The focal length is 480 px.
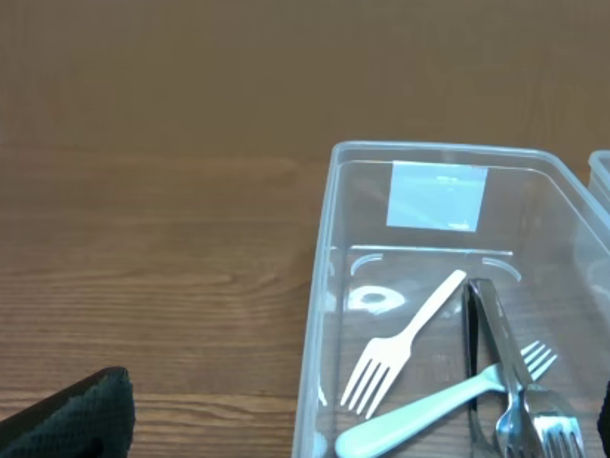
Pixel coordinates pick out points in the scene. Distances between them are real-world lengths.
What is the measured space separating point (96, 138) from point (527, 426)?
22.81 inches

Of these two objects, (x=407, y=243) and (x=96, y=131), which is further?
(x=96, y=131)

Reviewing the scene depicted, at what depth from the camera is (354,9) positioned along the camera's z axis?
0.517 metres

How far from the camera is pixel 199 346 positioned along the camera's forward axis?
339mm

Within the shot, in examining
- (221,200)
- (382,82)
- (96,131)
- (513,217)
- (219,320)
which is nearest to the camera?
(219,320)

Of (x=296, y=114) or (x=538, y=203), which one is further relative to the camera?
(x=296, y=114)

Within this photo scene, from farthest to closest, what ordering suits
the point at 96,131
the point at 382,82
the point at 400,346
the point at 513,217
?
the point at 96,131
the point at 382,82
the point at 513,217
the point at 400,346

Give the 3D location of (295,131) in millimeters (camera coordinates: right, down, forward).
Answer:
(-10, -121, 601)

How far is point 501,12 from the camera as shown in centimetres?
50.2

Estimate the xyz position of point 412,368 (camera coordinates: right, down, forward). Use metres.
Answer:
(0.071, 0.092, 0.313)

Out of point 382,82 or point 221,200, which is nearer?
point 221,200

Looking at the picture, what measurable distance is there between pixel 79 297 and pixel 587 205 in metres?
0.376

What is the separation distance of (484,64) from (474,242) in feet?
0.786

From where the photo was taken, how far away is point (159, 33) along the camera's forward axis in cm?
55.3

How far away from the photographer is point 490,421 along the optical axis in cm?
27.6

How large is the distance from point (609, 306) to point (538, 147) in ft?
1.166

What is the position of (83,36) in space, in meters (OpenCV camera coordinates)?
(-0.242, -0.214, 0.564)

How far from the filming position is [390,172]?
395mm

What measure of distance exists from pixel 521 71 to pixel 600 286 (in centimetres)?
33.6

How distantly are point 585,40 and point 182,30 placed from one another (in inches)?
17.90

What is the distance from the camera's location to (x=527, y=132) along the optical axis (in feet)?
1.873

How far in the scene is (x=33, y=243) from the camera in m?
0.454

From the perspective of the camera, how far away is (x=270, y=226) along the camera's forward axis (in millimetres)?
473
